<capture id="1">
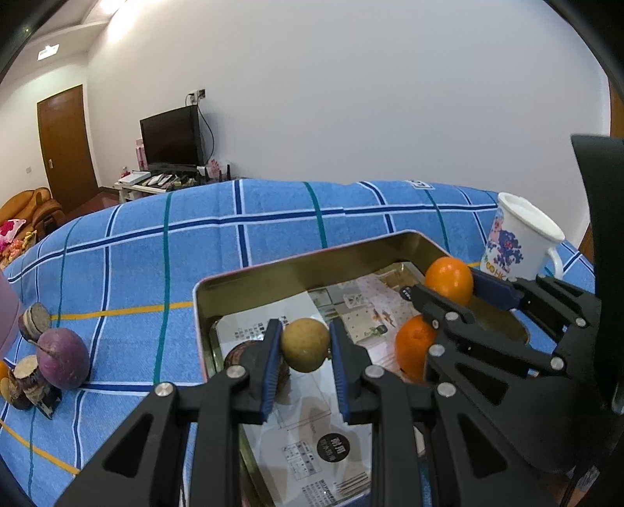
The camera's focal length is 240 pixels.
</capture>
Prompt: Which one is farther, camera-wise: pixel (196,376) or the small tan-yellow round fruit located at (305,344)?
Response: Pixel (196,376).

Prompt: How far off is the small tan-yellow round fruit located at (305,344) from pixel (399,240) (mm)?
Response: Approximately 155 mm.

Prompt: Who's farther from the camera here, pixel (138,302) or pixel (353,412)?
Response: Pixel (138,302).

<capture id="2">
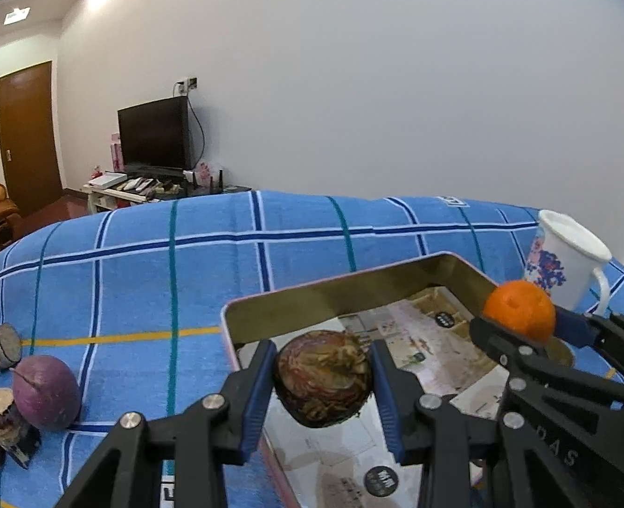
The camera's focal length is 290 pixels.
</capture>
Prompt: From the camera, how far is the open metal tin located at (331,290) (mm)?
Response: Approximately 198 mm.

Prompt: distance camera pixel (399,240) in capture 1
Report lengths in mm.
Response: Approximately 213 mm.

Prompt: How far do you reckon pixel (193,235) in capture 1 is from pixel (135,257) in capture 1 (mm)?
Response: Approximately 69 mm.

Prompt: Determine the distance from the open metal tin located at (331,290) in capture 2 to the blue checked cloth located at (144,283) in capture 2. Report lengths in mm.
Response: Approximately 155 mm.

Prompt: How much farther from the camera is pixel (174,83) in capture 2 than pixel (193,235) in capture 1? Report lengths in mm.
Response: 1202 mm.

